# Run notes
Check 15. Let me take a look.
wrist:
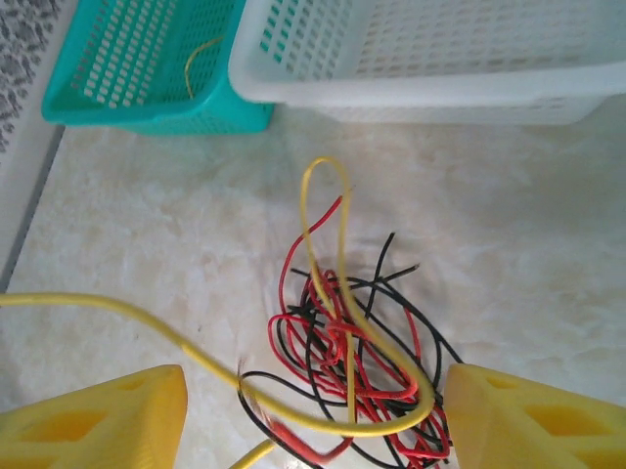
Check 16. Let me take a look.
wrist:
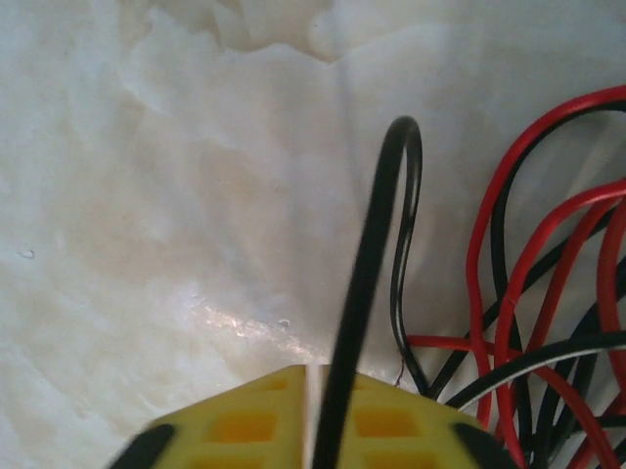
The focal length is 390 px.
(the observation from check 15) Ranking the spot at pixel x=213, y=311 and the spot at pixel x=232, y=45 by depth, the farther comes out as the spot at pixel x=213, y=311.
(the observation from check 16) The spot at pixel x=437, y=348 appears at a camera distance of 115 millimetres.
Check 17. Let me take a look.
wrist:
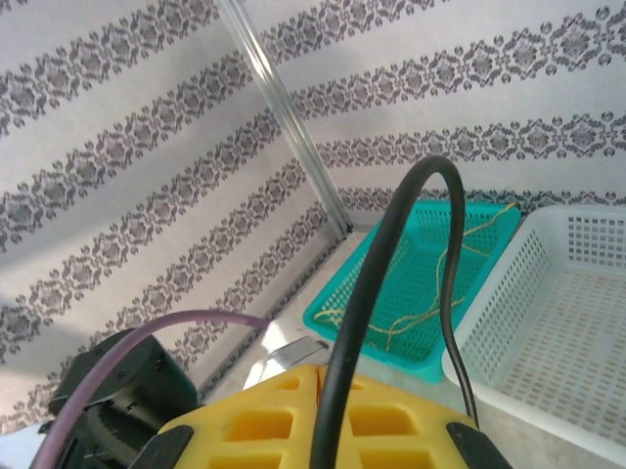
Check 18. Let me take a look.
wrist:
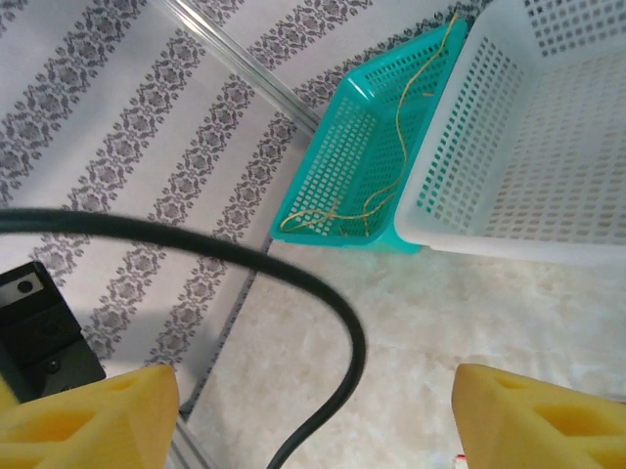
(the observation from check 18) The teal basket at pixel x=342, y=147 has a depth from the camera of 693 millimetres.
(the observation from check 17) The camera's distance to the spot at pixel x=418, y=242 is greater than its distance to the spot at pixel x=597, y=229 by 256 millimetres.
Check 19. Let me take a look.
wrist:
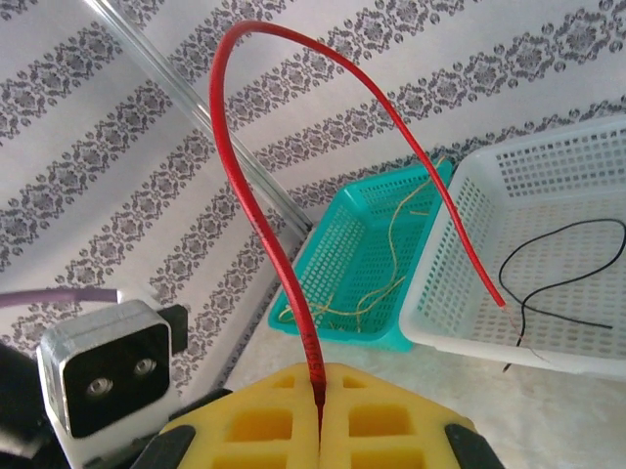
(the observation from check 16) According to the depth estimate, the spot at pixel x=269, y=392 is 75 millimetres from the camera.
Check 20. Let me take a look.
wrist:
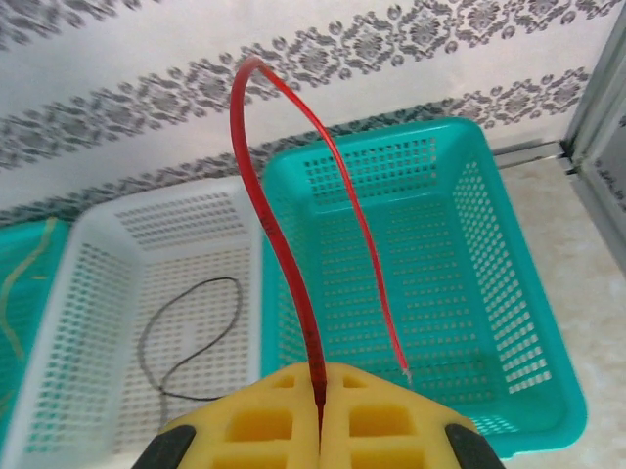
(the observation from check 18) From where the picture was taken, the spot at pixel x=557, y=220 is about 392 millimetres away.
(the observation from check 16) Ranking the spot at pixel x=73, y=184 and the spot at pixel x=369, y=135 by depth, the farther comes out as the spot at pixel x=73, y=184.
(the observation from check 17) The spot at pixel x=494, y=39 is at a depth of 541 millimetres.
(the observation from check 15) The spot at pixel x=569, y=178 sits 251 millimetres from the camera.
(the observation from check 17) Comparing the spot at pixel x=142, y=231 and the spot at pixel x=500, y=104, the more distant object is the spot at pixel x=142, y=231.
